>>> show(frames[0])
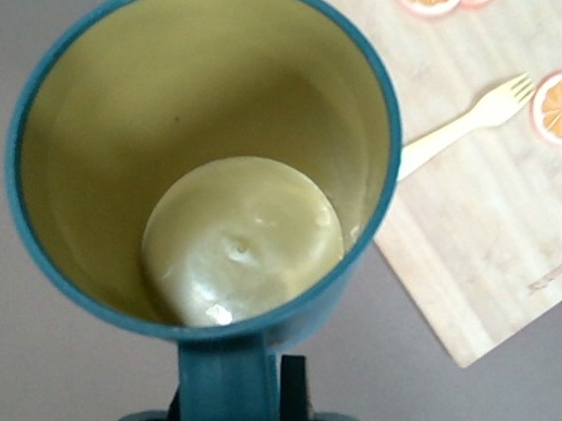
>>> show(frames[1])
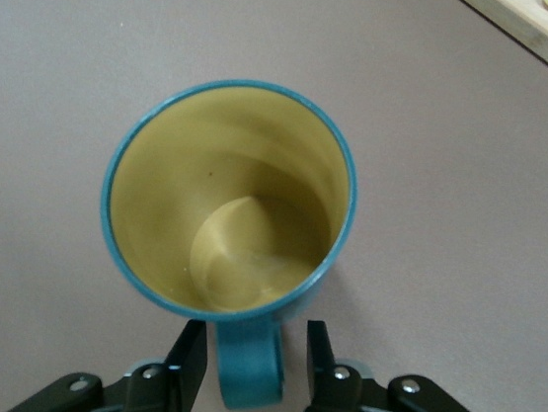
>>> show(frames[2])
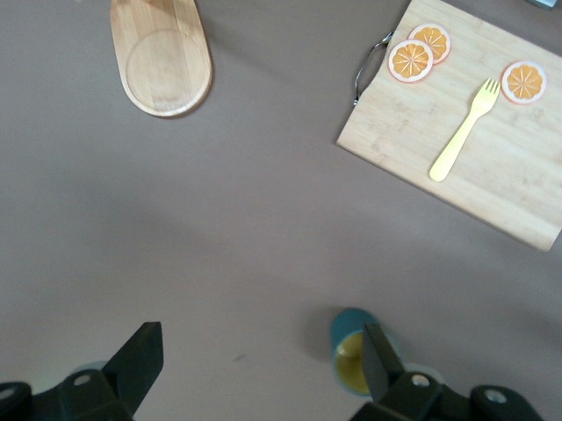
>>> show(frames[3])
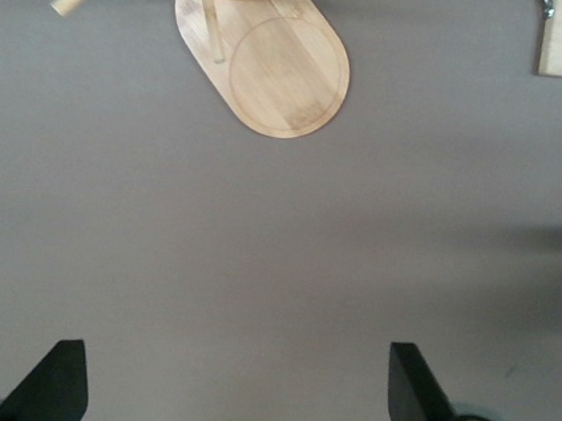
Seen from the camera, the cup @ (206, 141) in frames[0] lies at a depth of 172 mm.
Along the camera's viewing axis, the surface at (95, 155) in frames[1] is 242 mm out.
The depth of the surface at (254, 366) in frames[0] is 114 mm.
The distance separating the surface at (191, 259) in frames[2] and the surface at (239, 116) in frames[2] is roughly 227 mm.
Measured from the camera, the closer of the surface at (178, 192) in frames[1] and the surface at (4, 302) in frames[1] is the surface at (178, 192) in frames[1].
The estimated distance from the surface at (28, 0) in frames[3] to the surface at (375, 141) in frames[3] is 414 mm.
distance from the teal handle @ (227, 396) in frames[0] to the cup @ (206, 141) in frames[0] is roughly 82 mm
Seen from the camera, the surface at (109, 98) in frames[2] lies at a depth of 519 mm.
